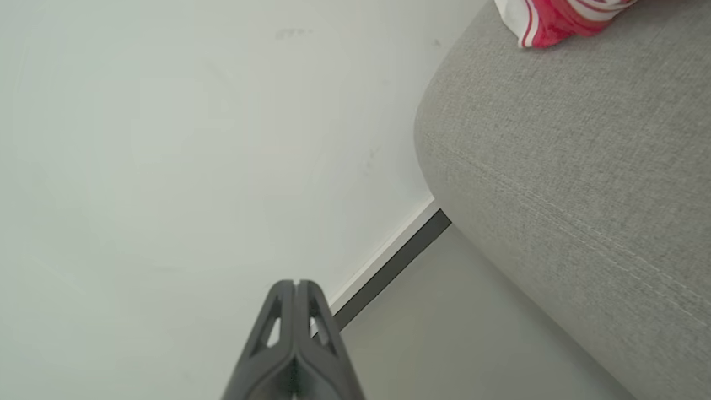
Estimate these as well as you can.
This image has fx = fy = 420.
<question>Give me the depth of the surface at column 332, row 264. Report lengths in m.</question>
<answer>0.775</answer>
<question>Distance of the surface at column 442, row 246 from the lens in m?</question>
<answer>0.784</answer>
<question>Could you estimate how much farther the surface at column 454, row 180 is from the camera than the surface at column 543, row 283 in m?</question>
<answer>0.082</answer>
